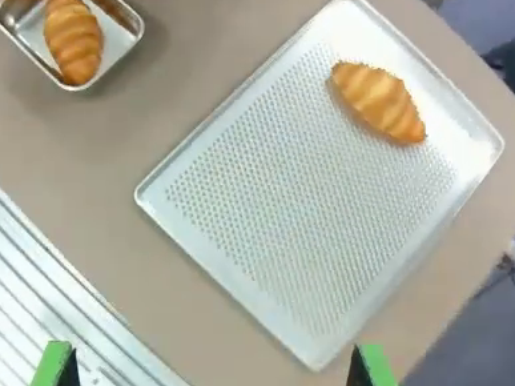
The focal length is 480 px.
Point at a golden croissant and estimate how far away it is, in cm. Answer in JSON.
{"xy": [377, 96], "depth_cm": 54.1}
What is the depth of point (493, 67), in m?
1.258
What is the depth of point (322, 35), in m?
0.596
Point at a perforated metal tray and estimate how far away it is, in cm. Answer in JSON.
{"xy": [306, 213], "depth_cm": 57.2}
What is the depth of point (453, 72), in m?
0.598
